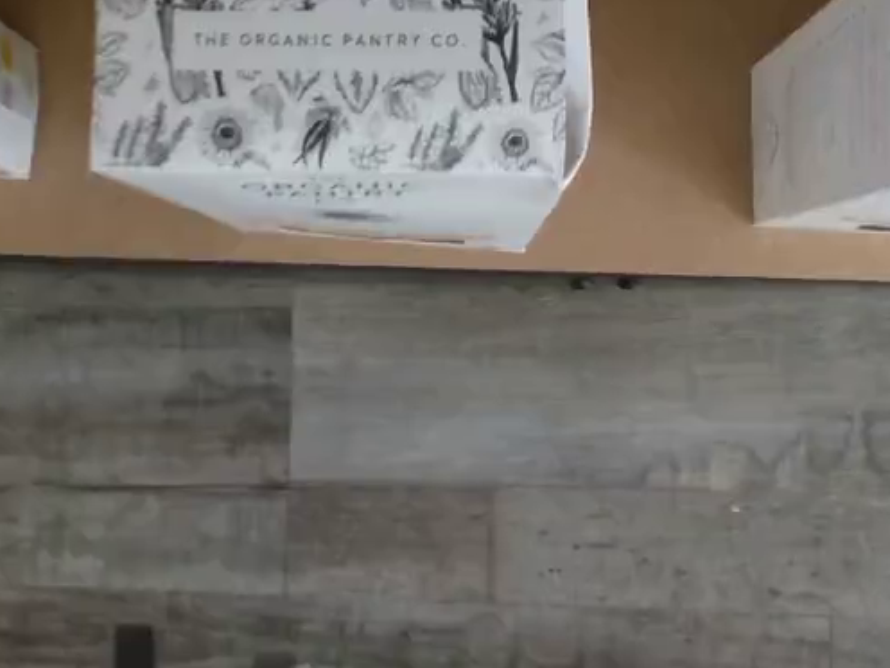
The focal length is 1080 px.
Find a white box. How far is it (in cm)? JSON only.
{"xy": [302, 83], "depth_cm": 26.3}
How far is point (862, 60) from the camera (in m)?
0.312
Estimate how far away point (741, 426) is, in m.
0.498
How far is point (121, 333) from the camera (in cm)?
52.7
